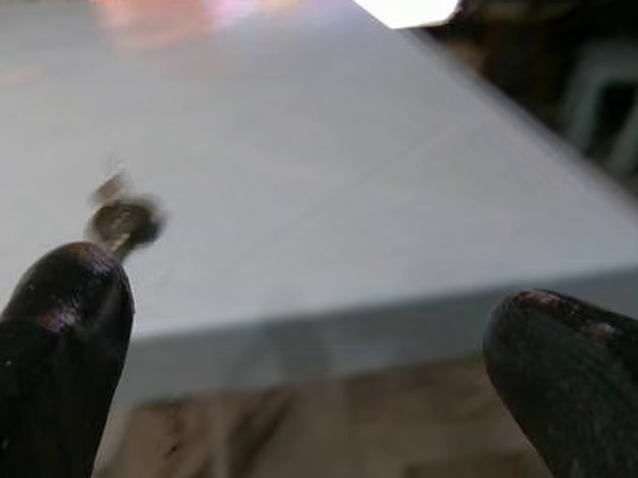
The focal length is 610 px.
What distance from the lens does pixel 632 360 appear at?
0.07 m

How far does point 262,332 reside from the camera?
0.848 feet

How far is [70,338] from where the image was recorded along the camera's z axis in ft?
0.24

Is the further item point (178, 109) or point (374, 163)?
point (178, 109)

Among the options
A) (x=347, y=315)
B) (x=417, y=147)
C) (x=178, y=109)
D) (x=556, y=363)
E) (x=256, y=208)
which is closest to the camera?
(x=556, y=363)

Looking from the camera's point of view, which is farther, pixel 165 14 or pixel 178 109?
pixel 165 14

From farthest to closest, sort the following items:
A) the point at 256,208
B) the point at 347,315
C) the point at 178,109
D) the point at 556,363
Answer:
the point at 178,109
the point at 256,208
the point at 347,315
the point at 556,363

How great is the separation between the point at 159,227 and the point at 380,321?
0.413 feet

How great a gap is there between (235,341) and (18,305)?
0.18m

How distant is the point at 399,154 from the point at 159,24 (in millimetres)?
566

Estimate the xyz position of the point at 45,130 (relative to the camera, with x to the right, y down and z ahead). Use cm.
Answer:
(-19.8, -7.8, 43.0)

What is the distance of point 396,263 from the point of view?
0.911 ft

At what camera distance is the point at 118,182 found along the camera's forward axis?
1.162 ft

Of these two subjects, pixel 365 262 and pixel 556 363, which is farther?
pixel 365 262

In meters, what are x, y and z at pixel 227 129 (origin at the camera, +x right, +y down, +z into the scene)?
(-0.063, -0.075, 0.415)

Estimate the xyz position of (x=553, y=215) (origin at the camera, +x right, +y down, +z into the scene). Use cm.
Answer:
(11.3, -1.1, 30.4)

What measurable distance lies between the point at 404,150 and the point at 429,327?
0.463 feet

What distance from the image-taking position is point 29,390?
0.06 meters

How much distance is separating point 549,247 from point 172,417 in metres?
0.94

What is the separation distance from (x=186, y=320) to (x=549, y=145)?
0.794ft

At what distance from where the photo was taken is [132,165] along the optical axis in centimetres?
37.3

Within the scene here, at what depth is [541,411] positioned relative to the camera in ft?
0.29

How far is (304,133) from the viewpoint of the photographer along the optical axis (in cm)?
40.3
